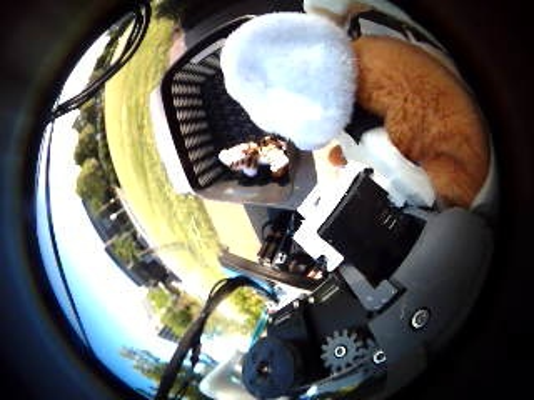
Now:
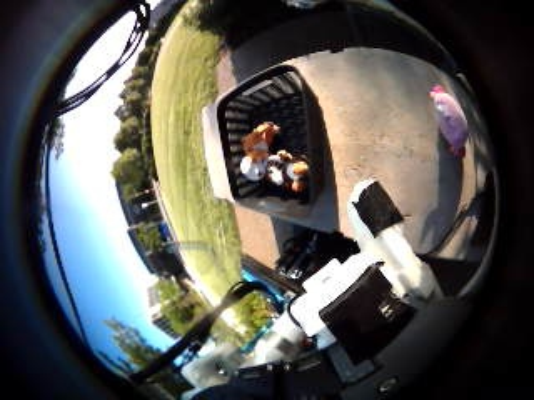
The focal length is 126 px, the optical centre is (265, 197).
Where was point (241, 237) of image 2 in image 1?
[215, 229]
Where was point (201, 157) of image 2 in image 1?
[157, 150]
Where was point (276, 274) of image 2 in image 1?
[260, 265]
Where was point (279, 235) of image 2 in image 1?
[255, 223]
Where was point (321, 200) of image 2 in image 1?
[297, 177]
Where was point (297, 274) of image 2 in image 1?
[282, 258]
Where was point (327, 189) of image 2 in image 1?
[304, 163]
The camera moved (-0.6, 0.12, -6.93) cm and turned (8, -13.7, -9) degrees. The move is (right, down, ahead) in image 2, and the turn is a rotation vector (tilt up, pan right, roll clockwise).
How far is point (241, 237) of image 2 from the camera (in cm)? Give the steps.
Same point in image 1: (215, 229)
Lens distortion: small
Without the rotation = (215, 229) rotated by (-8, 13.7, 9) degrees = (241, 240)
Shift in y = 240 - 237 = 3 px, too small to triangulate
Depth ≈ 191.7 cm
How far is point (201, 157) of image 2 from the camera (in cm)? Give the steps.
Same point in image 1: (157, 150)
Lens distortion: too large to triangulate
Depth ≈ 194.7 cm
